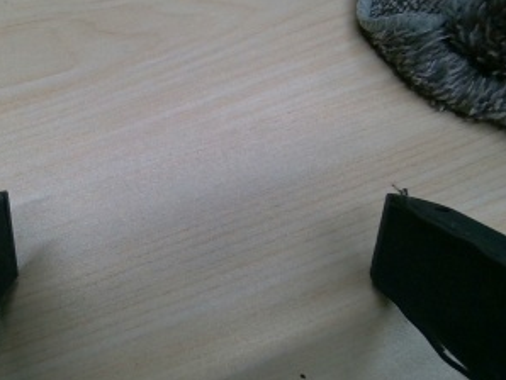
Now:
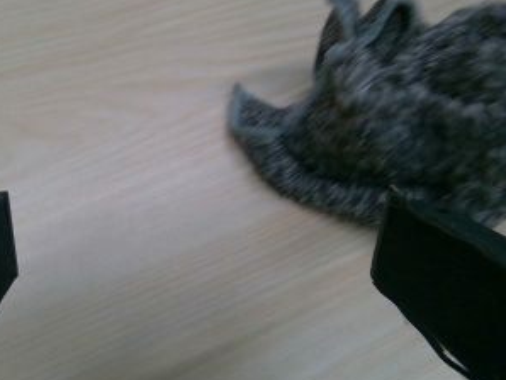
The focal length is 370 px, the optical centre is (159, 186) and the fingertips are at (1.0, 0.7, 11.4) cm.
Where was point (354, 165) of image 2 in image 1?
out of view
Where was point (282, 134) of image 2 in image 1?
[449, 19]
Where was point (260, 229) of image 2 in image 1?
[412, 149]
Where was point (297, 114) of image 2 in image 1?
out of view
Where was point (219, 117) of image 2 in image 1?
[341, 14]
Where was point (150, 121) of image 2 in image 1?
[249, 18]
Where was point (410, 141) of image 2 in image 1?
out of view
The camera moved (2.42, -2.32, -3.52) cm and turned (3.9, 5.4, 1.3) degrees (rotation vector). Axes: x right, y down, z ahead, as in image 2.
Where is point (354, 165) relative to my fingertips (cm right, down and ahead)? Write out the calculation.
Match in image 1: out of view, so can't triangulate
Depth by eye ≈ 16.1 cm
Right of the camera = (x − centre x) × depth ÷ focal length = (354 − 159) × 16.1 ÷ 370 = 8.5 cm
Down from the camera = (y − centre y) × depth ÷ focal length = (165 − 186) × 16.1 ÷ 370 = -0.9 cm
Offset = (right, down, depth) − fingertips = (8.5, -0.9, 16.1) − (1.0, 0.7, 11.4) = (7.5, -1.6, 4.7) cm
Between the fingers? no
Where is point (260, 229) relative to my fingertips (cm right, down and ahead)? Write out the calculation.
Match in image 1: (412, 149)
Lens distortion: small
Without the rotation = (412, 149) rotated by (-3.9, -5.4, -1.3) degrees = (362, 171)
Shift in x = 362 − 260 = 102 px
Pixels from centre = 362 − 159 = 203 px
Depth = (focal length × move right − pixels from centre × move ahead) ÷ shift = (370 × 2.42 − 203 × (-3.52)) ÷ 102 = (895.4 − (-714.56)) ÷ 102 = 1609.96 ÷ 102 = 15.8 cm
Right of the camera = (x − centre x) × depth ÷ focal length = (260 − 159) × 15.8 ÷ 370 = 4.3 cm
Down from the camera = (y − centre y) × depth ÷ focal length = (229 − 186) × 15.8 ÷ 370 = 1.8 cm
Offset = (right, down, depth) − fingertips = (4.3, 1.8, 15.8) − (1.0, 0.7, 11.4) = (3.3, 1.1, 4.4) cm
Between the fingers? no
